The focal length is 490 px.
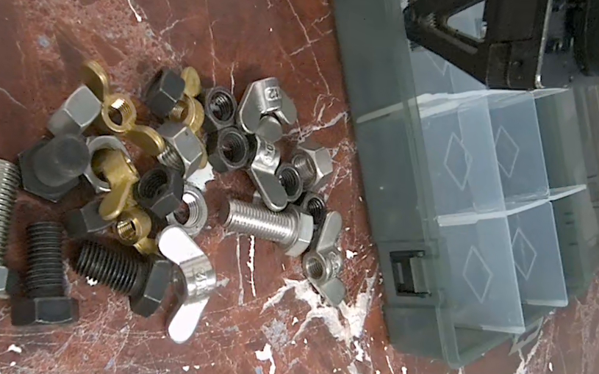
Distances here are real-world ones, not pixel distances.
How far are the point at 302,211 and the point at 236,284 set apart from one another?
5.5 cm

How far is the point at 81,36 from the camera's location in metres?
0.221

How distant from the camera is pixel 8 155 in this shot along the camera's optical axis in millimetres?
191

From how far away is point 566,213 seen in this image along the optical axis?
0.446m

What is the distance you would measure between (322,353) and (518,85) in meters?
0.166

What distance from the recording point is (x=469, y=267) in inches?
14.41

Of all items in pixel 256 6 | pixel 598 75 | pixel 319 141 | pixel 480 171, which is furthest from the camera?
pixel 480 171

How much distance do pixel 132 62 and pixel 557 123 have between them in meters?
0.350

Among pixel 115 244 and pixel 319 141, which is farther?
pixel 319 141

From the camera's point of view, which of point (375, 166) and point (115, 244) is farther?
point (375, 166)

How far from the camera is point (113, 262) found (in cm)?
20.0

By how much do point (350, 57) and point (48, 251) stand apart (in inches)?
8.96

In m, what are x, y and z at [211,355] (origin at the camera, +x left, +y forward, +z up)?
(0.046, 0.245, -0.082)

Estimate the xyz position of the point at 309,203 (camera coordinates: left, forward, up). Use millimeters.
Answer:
(-3, 300, -10)

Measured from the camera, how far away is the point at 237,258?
266mm

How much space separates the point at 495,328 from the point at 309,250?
146 mm

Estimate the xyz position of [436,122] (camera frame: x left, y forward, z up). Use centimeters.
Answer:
(-8.9, 37.2, 4.0)

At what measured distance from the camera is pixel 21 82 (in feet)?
0.652

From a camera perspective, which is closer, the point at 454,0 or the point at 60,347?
the point at 60,347

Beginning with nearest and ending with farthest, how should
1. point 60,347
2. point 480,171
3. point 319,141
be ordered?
point 60,347
point 319,141
point 480,171

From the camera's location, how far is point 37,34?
20.7 centimetres

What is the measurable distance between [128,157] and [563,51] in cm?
19.9

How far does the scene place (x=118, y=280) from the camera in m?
0.201
